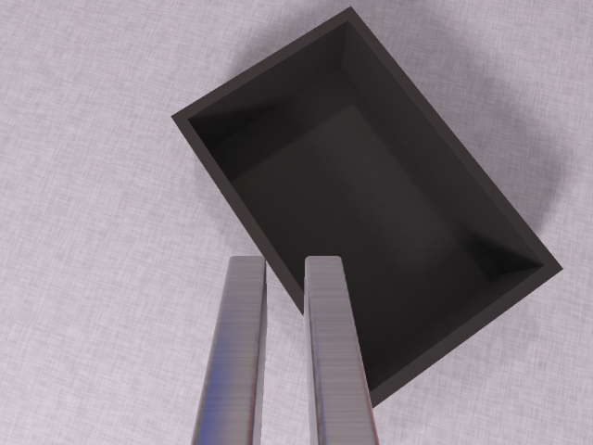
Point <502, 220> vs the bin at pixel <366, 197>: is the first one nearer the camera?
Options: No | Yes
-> Yes
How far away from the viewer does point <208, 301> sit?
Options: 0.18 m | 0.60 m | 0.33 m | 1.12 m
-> 0.33 m
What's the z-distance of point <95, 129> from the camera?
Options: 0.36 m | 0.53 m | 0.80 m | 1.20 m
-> 0.36 m
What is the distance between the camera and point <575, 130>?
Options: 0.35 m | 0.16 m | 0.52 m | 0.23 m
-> 0.35 m
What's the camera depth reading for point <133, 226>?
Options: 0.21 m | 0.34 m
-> 0.34 m
